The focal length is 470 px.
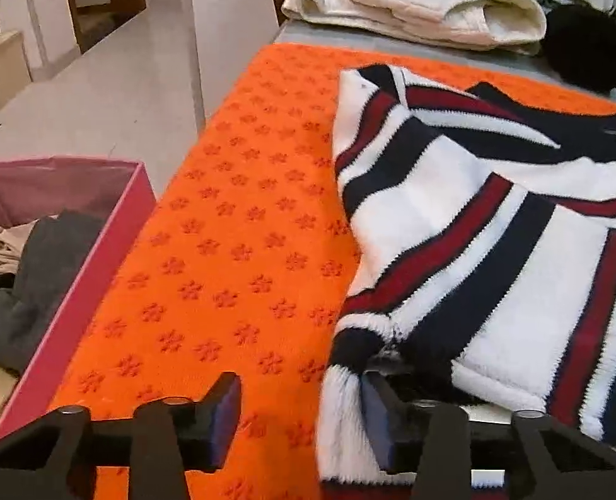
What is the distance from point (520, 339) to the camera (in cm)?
18.3

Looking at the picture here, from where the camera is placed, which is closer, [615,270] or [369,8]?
[615,270]

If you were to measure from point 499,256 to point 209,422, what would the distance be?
17.1 centimetres

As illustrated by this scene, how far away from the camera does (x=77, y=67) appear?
2303 millimetres

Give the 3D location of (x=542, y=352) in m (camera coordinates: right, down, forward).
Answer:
(0.098, 0.042, 0.178)

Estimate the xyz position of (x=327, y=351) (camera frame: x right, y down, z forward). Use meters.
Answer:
(0.008, 0.043, 0.197)

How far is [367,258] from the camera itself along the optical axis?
20.8 cm

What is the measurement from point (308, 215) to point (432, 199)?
67mm

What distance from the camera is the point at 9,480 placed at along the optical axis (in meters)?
0.059

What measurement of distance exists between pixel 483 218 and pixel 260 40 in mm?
1105

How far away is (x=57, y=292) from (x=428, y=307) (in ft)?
1.195

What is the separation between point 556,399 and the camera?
0.161 metres

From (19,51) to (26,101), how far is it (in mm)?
318

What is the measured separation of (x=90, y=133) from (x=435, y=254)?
1.881 m

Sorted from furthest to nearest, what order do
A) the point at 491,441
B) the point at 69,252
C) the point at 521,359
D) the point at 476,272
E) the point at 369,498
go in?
the point at 69,252
the point at 476,272
the point at 521,359
the point at 369,498
the point at 491,441

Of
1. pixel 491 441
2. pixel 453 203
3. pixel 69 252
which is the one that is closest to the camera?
pixel 491 441

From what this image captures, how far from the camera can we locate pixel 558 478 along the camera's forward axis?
0.064 m

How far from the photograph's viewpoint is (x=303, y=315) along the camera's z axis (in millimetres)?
210

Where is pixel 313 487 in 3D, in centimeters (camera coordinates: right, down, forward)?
(0.2, 8.5, 15.5)

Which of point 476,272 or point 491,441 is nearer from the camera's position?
point 491,441

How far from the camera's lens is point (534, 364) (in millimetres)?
173

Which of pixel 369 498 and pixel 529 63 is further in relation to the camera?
pixel 529 63

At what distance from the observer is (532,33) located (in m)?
0.419
